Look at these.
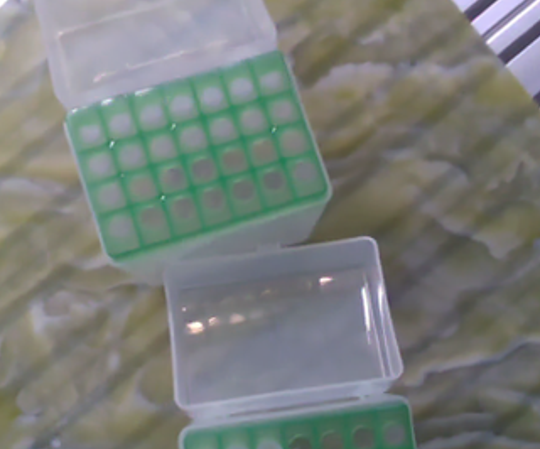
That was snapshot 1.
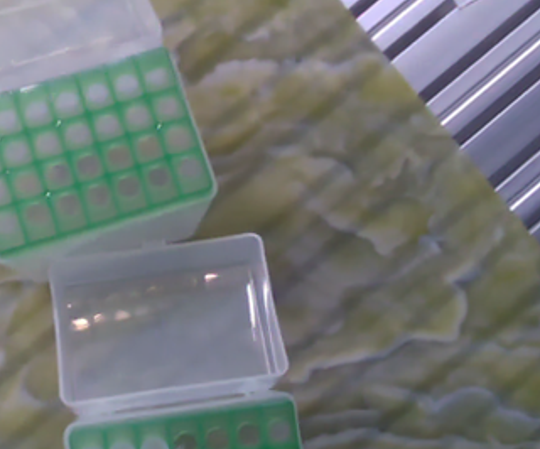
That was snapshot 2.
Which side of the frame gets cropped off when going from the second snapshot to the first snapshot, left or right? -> right
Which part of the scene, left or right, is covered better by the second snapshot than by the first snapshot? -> right
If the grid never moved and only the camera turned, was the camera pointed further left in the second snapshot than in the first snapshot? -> no
